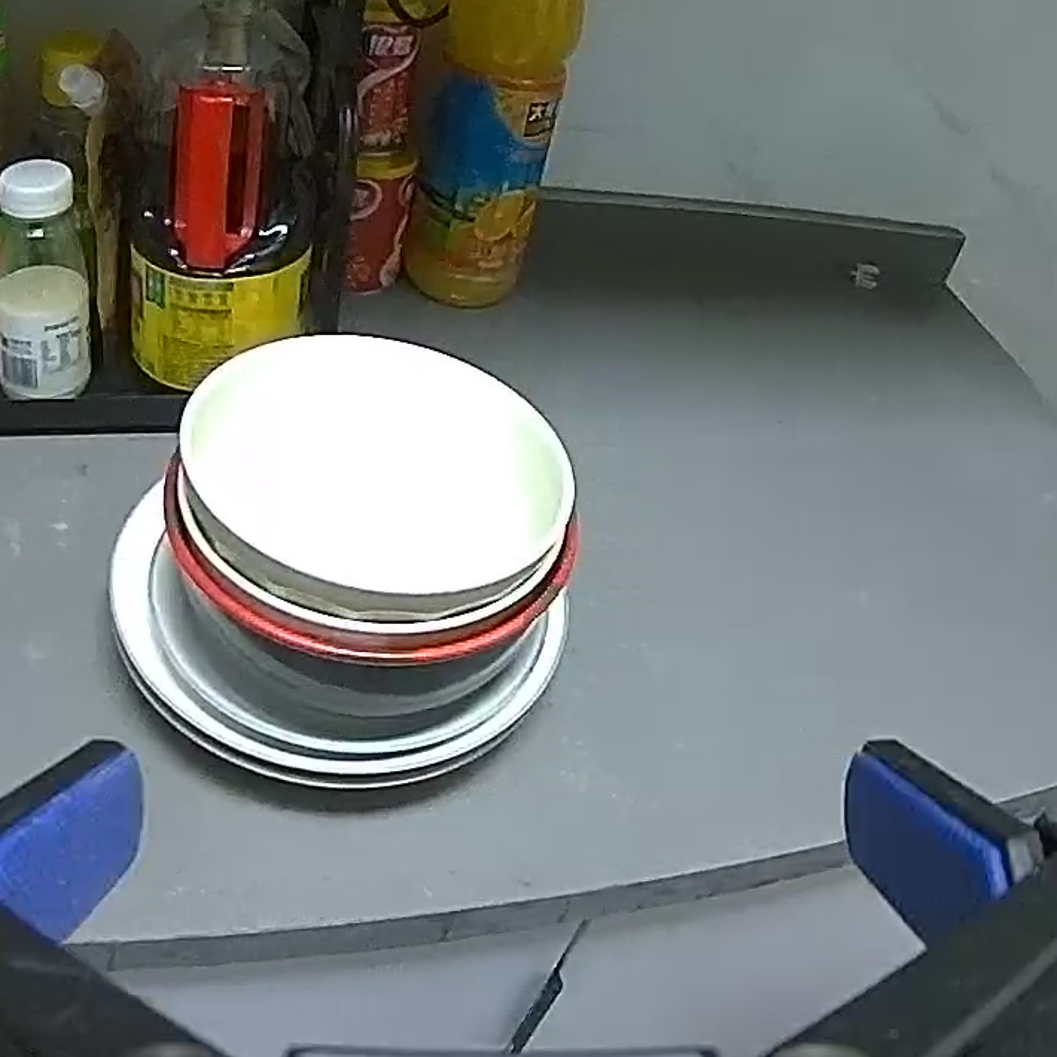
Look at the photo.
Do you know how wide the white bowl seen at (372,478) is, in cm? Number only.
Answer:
14.9
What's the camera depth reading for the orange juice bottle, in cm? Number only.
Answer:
61.5
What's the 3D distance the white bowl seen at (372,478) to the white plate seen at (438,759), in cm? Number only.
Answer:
11.4
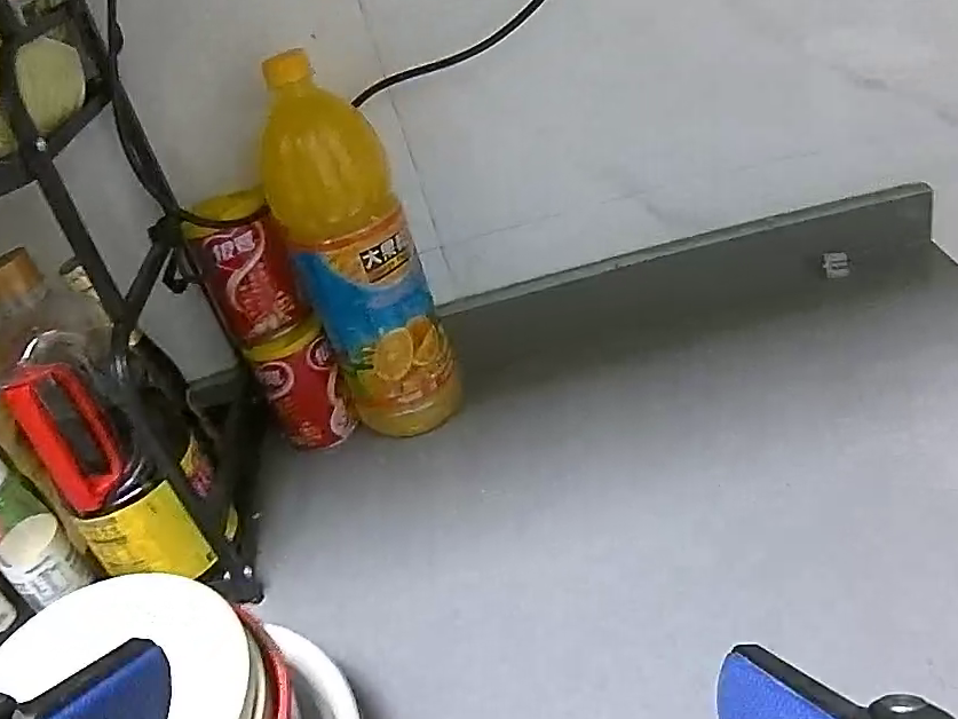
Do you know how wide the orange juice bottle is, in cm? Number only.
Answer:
7.8
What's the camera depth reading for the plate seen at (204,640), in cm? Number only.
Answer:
35.0
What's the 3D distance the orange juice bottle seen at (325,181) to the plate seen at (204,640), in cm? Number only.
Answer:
29.1
